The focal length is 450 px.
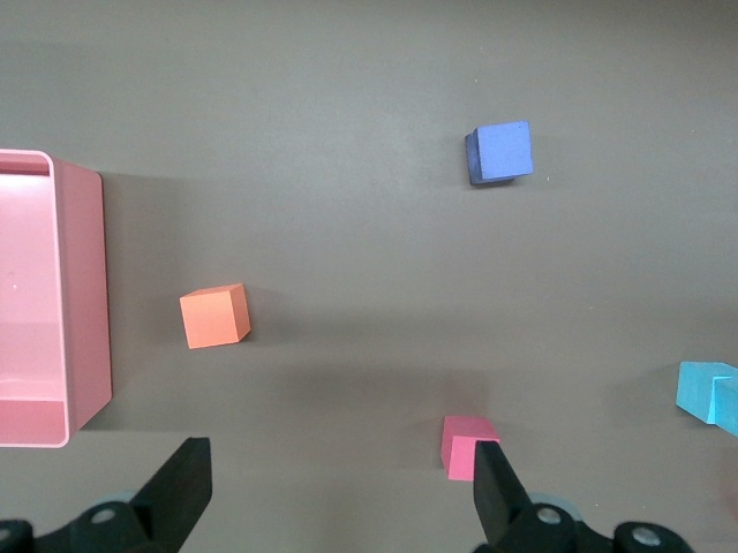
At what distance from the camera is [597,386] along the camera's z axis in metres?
0.603

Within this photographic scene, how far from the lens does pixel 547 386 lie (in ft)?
1.973

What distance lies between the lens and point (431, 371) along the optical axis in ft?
1.954

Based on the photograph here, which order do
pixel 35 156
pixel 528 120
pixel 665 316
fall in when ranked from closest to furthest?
pixel 35 156 < pixel 528 120 < pixel 665 316

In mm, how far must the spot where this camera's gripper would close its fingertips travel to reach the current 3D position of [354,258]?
419

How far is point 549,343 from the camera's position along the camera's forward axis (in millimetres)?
593

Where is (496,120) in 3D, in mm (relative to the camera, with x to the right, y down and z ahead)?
(154, -200, 553)

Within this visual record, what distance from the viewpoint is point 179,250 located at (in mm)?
567

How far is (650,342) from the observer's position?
23.46 inches

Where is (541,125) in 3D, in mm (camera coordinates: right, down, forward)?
(210, -195, 554)

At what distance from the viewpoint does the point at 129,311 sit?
1.892 feet

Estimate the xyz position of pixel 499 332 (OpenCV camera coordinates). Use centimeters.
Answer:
(16.8, 6.7, 59.0)

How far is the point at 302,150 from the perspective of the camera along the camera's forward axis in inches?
21.79

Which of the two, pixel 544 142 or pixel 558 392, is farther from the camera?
pixel 558 392

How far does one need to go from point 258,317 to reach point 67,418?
9.26 inches

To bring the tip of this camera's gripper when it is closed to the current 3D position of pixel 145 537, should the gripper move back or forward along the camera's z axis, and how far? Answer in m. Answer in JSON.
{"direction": "back", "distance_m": 0.067}

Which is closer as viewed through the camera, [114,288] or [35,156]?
[35,156]

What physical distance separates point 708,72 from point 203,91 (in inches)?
24.51

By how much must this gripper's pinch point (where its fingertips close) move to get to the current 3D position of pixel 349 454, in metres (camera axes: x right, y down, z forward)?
(-0.021, 0.174, 0.445)

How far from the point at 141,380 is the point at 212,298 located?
0.183 m

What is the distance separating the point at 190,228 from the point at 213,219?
0.032 metres

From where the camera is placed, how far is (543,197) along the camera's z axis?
567 mm

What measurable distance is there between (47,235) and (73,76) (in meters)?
0.197

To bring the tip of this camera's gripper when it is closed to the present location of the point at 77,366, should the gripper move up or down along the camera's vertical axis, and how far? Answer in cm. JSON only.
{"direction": "down", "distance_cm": 3.5}

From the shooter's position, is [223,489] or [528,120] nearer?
[528,120]

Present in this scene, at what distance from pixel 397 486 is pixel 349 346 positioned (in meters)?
0.212

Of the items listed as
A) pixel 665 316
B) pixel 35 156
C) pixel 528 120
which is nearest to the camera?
pixel 35 156
